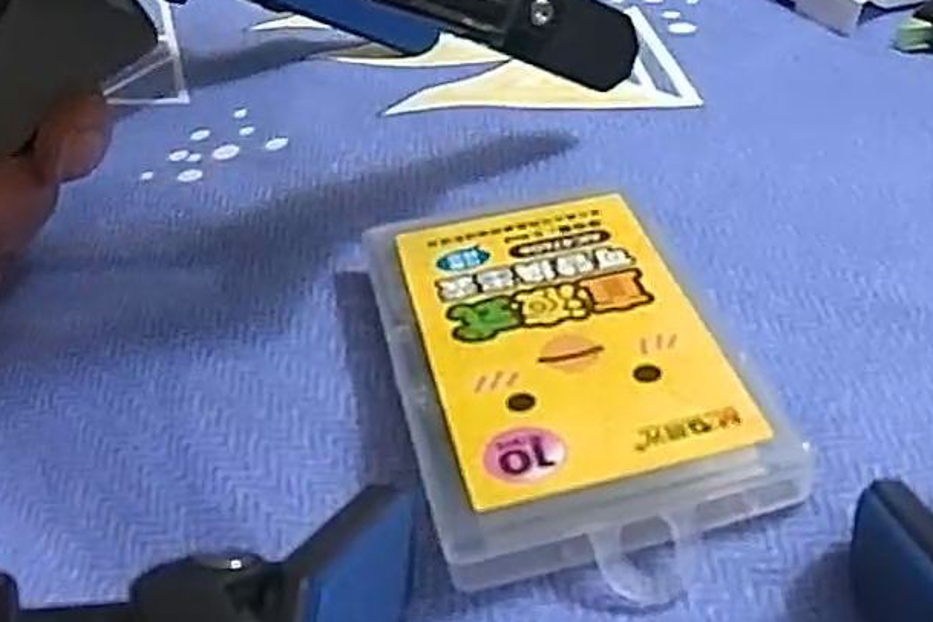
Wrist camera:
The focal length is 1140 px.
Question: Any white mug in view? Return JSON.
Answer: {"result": false}

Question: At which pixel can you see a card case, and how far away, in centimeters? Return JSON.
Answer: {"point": [593, 389], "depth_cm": 17.0}

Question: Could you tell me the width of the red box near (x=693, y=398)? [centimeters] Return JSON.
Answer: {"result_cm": null}

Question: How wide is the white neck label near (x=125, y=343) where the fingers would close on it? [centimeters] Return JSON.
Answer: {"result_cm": null}

